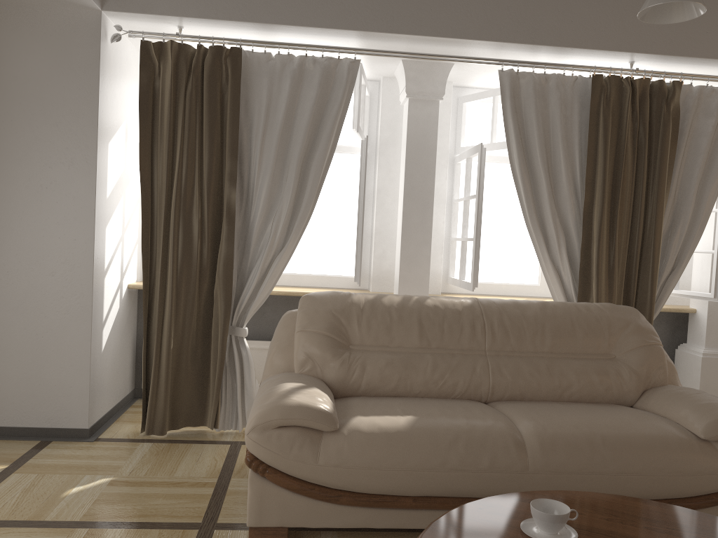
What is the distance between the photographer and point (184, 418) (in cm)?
360

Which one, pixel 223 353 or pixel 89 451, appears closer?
pixel 89 451

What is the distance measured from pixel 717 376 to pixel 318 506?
318cm

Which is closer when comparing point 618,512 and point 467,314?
point 618,512

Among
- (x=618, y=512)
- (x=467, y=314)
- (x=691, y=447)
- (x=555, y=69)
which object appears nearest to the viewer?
(x=618, y=512)

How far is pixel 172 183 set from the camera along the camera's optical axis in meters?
3.49

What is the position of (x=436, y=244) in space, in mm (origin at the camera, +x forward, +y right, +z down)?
(4400, 548, -176)

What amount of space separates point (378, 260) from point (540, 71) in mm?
1635

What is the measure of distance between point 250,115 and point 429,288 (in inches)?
68.4

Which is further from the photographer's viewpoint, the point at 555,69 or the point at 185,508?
the point at 555,69

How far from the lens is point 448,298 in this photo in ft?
10.2

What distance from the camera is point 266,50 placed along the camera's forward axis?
3.84 metres

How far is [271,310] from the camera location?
4.33m

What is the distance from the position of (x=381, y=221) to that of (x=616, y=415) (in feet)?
7.22

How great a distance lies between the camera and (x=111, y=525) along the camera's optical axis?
242cm

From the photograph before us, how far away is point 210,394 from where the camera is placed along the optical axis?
11.8ft

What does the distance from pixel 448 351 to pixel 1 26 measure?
112 inches

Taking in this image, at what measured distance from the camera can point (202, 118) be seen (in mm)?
3486

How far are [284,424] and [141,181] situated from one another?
1.82m

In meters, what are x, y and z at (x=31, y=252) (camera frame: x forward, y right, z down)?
(3.31, -1.75, -0.09)

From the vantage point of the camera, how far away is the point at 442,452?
231 cm

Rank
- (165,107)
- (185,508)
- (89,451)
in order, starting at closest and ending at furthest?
(185,508) < (89,451) < (165,107)

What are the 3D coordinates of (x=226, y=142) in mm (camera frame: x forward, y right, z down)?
(3522, -753, -717)
